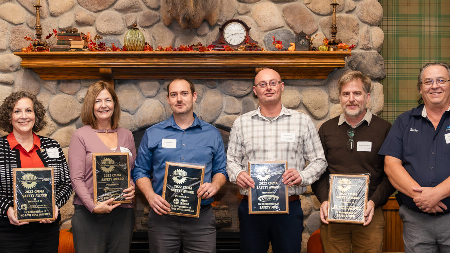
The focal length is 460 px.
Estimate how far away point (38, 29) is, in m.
3.59
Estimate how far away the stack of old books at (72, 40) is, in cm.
361.9
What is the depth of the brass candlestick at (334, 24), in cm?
362.9
